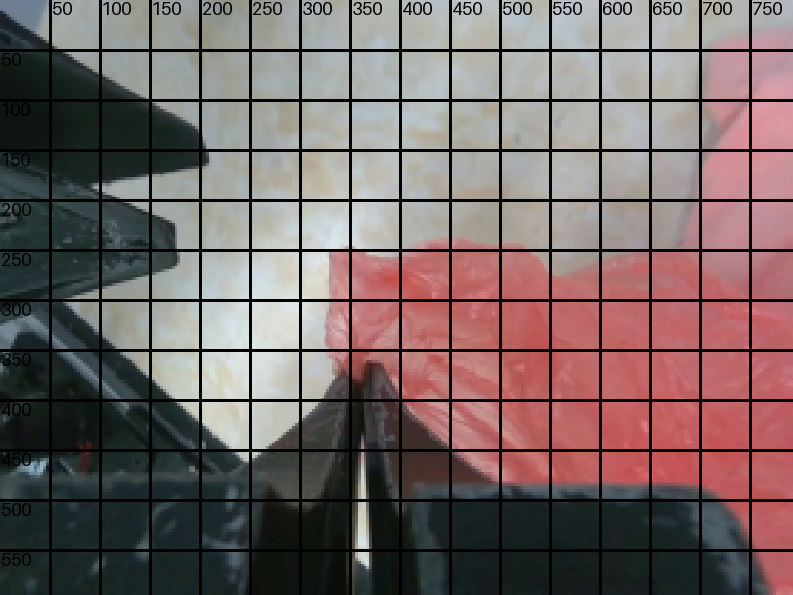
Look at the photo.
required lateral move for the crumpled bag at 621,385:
Right.
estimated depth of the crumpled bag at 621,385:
249 millimetres.
